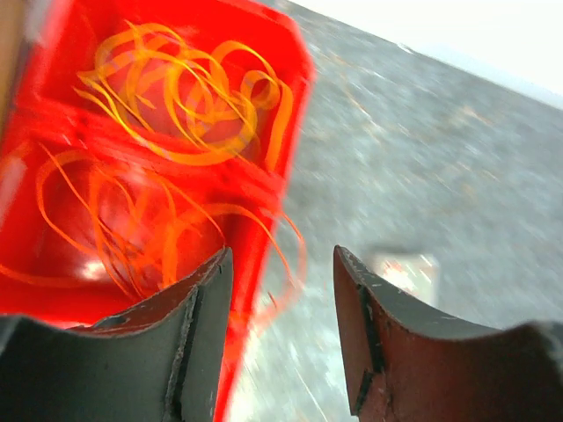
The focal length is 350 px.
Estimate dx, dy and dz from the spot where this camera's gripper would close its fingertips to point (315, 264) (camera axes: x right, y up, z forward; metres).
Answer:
(0.030, -0.031, 0.182)

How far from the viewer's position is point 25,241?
0.225 m

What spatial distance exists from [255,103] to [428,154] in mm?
200

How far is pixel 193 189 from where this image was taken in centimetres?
25.3

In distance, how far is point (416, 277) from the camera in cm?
33.5

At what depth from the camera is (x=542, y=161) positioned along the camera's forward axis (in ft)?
1.437

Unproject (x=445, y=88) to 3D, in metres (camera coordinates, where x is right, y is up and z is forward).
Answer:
(0.180, 0.140, 0.388)

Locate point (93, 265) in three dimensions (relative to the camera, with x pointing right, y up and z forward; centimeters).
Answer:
(-15.0, -4.1, 26.6)

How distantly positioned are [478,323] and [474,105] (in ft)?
0.836

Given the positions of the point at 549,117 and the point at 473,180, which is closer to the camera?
the point at 473,180

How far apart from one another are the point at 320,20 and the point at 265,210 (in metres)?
0.208

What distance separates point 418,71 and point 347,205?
17.3cm

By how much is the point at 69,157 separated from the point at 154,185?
79 millimetres

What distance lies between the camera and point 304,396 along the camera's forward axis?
0.325m

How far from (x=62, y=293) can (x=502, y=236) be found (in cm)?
45.3

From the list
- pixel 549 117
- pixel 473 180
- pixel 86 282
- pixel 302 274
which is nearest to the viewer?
pixel 86 282

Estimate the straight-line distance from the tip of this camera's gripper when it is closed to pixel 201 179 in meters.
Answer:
0.104

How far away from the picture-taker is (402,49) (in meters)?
0.370

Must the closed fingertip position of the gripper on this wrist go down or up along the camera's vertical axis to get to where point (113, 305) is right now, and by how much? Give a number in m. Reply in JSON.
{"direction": "down", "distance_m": 0.050}

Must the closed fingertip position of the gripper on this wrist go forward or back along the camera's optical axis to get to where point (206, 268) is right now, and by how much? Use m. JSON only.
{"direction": "back", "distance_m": 0.029}

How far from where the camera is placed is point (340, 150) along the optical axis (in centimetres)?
34.3

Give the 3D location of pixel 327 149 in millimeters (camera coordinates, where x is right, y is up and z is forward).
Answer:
(40, 61, 338)

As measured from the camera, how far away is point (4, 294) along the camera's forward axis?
0.651ft

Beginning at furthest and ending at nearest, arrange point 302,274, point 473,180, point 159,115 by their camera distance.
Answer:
point 473,180, point 302,274, point 159,115

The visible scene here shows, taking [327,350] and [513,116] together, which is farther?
[513,116]

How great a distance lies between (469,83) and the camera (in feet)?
1.314

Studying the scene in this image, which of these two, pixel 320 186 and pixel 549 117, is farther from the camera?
pixel 549 117
